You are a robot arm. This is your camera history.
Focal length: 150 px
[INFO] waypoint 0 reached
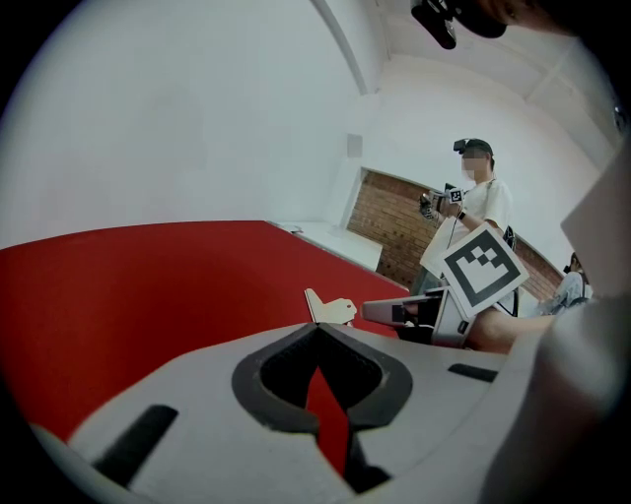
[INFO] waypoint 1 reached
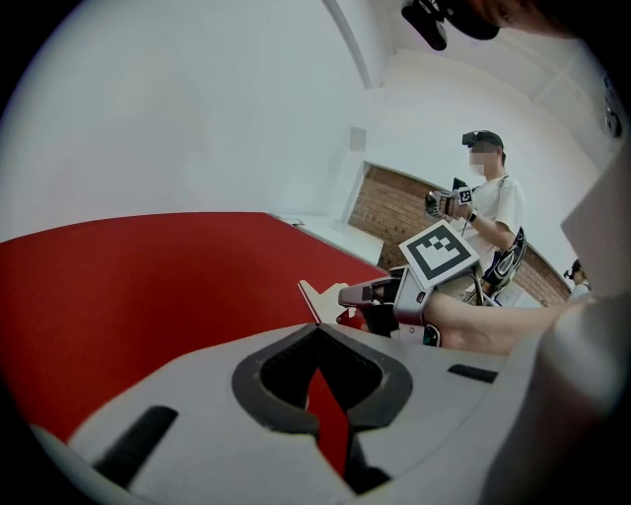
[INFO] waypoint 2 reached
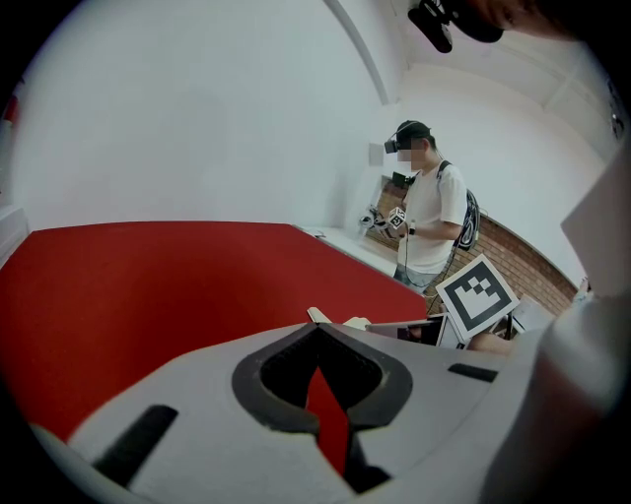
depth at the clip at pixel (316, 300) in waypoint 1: 27.7 cm
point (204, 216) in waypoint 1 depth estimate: 48.1 cm
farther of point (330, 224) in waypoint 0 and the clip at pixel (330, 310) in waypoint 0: Point (330, 224) in waypoint 0
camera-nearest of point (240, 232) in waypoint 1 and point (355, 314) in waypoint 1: Point (355, 314) in waypoint 1
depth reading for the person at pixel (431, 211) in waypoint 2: 71.7 cm
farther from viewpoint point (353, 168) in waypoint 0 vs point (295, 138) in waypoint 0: Point (353, 168) in waypoint 0
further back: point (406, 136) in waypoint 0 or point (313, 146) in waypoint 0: Point (406, 136) in waypoint 0
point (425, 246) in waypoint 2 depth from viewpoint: 79.2 cm
